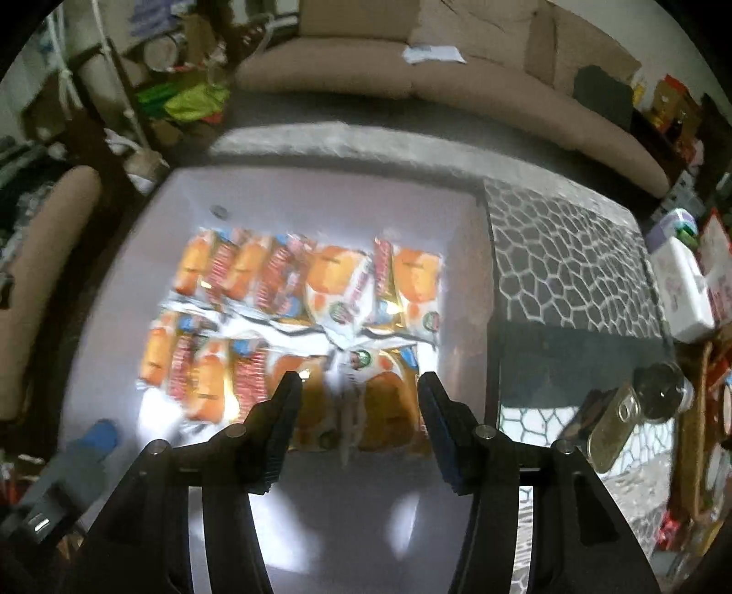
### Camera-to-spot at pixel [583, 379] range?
0.23 m

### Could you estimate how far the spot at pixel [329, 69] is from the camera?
0.65 m

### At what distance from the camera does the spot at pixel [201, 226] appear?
0.27 m

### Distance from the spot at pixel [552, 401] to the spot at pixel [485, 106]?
0.85 m

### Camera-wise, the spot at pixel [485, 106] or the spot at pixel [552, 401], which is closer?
The spot at pixel [552, 401]

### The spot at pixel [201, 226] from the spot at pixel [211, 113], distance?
1.04 m

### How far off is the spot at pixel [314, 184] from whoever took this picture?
0.21 m

